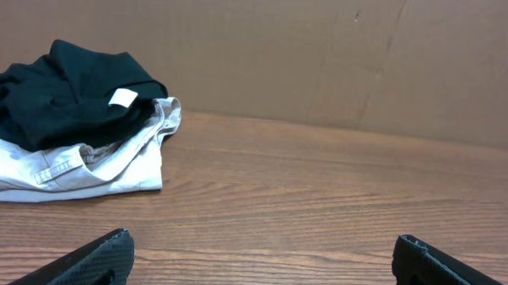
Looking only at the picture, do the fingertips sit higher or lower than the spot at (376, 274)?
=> Higher
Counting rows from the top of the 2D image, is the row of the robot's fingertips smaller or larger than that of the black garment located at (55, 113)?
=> Larger
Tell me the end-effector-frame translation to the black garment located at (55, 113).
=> 22.2 cm to the left; 2.1 cm down; 20.2 cm forward
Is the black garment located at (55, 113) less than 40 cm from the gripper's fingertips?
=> Yes
